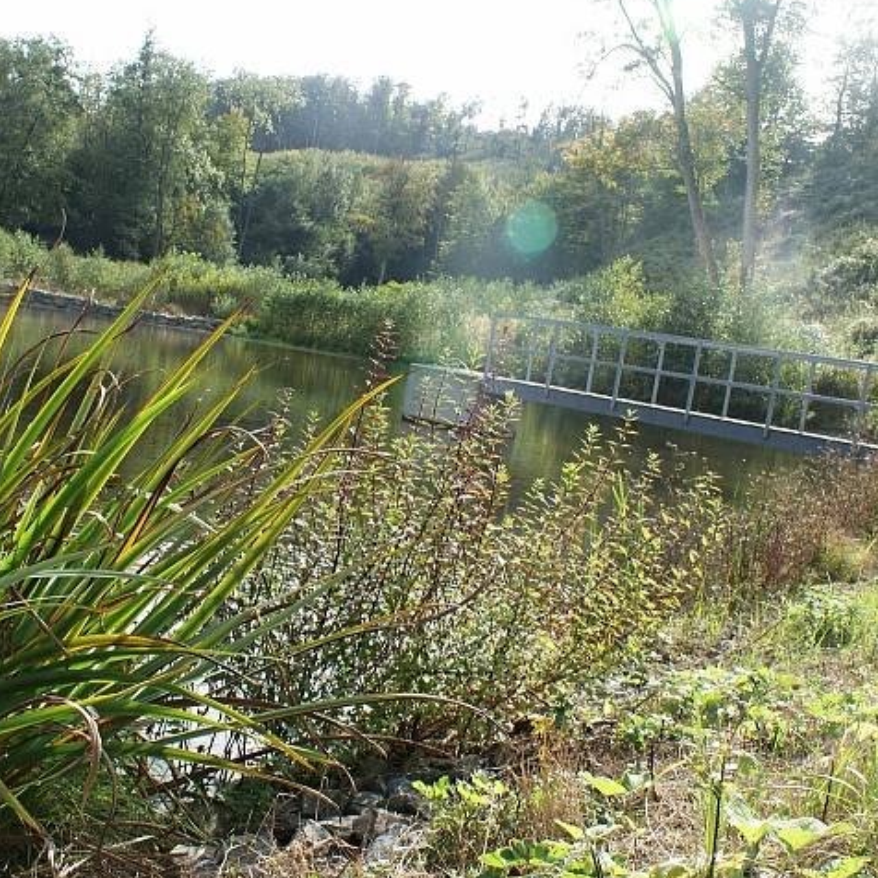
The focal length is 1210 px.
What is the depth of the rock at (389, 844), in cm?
252.0
